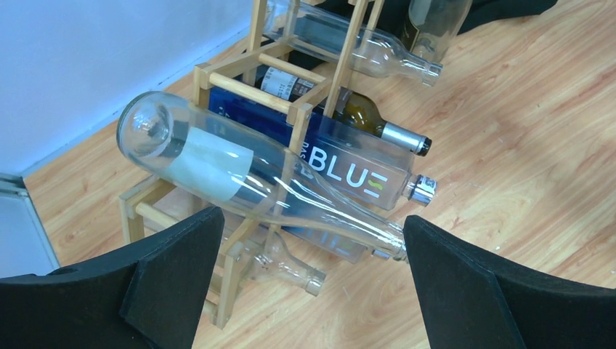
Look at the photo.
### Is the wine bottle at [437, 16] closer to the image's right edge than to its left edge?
Yes.

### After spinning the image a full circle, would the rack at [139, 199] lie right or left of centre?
Left.

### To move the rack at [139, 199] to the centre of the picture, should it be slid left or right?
Right.

